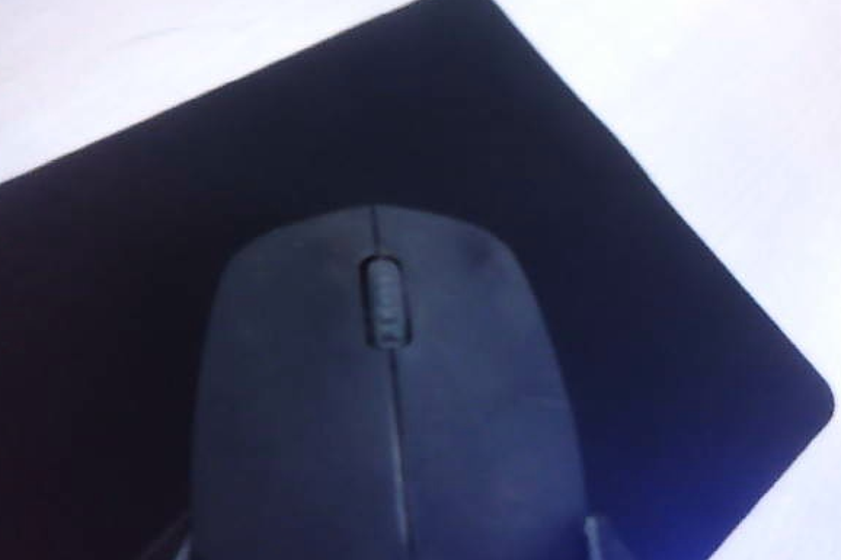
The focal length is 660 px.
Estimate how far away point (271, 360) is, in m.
0.102
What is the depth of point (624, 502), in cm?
16.9
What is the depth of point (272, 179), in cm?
17.8
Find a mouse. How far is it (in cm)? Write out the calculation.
Location: (387, 408)
Opposite edges: (195, 407), (571, 407)
Apparent size = 571 − 195 = 376 px
True size ≈ 5.9 cm
Depth = focal length × true size ÷ apparent size = 660 × 5.9 ÷ 376 = 10.4 cm
